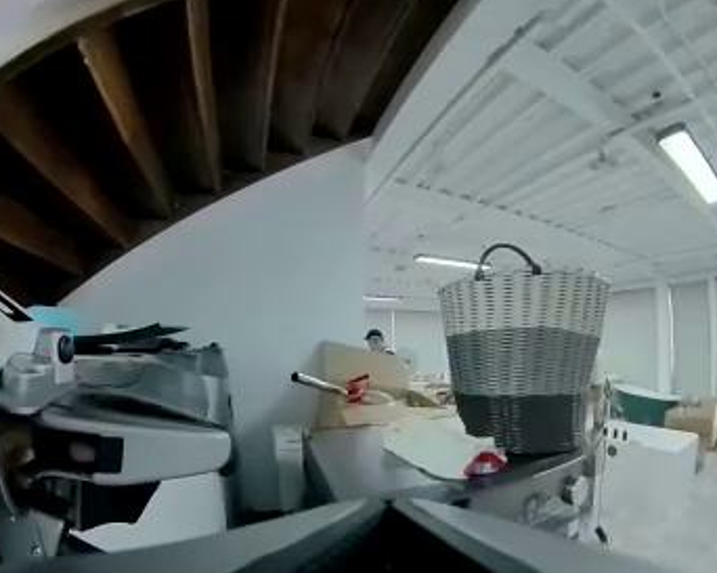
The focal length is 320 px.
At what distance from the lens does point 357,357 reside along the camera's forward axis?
1874mm

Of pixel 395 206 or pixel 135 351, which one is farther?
pixel 395 206

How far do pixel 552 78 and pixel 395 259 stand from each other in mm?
3727

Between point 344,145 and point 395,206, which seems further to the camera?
point 395,206

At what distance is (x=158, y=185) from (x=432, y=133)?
1.505 metres

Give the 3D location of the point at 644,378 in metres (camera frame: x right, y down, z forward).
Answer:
(4.768, 1.350, 3.878)

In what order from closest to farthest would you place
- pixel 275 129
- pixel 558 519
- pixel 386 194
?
pixel 558 519, pixel 275 129, pixel 386 194

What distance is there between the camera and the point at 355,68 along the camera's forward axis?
142.9 centimetres

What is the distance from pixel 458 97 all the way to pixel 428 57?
262mm

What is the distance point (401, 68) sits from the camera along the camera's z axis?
1605mm

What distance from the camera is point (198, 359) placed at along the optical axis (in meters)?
0.629

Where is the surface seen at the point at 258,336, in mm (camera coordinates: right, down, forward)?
(-578, 279, 1774)

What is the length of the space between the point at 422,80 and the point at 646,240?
4010 millimetres

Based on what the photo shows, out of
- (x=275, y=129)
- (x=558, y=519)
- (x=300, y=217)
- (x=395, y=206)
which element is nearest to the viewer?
(x=558, y=519)

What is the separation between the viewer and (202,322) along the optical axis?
5.442 ft

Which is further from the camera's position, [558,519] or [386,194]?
[386,194]

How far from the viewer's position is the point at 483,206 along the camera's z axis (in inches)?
128.66

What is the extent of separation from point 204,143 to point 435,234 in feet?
10.866

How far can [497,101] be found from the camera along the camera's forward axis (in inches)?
71.70

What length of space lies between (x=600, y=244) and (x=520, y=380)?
4471 mm

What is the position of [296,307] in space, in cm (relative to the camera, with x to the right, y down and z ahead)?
(-37.1, 12.0, 188.2)

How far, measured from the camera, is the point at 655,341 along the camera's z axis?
3866 mm

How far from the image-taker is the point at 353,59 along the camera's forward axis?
138.2cm
